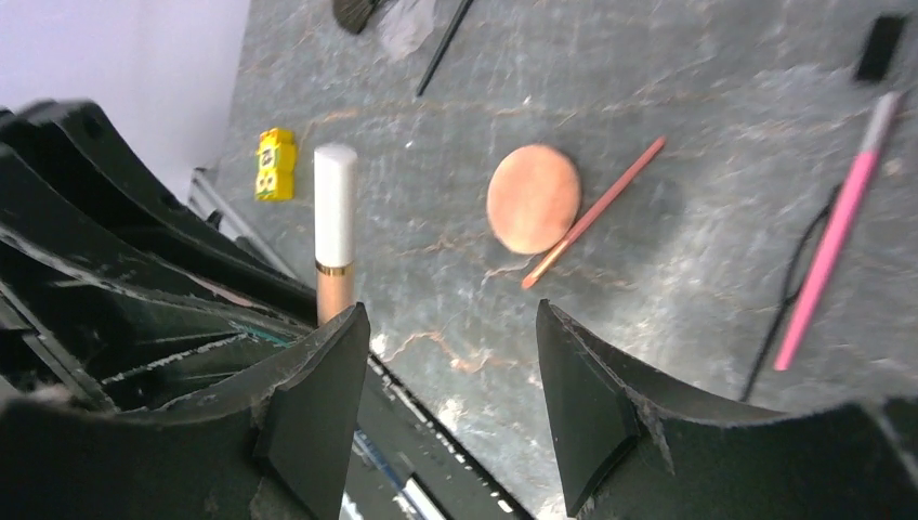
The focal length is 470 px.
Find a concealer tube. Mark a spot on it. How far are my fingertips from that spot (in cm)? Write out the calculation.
Where the fingertips would meet: pixel (451, 314), depth ≈ 15.0 cm
Concealer tube: pixel (336, 156), depth ≈ 14.1 cm
Forward = object depth − fingertip depth = 14.1 − 15.0 = -0.9 cm
Right of the fingertips ≈ -3.5 cm
Down from the fingertips ≈ -4.8 cm
Distance = √(forward² + right² + down²) = √((-0.9)² + (-3.5)² + (-4.8)²) = 6.0 cm
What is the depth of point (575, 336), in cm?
11.0
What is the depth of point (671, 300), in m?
0.215
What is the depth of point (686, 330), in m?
0.210
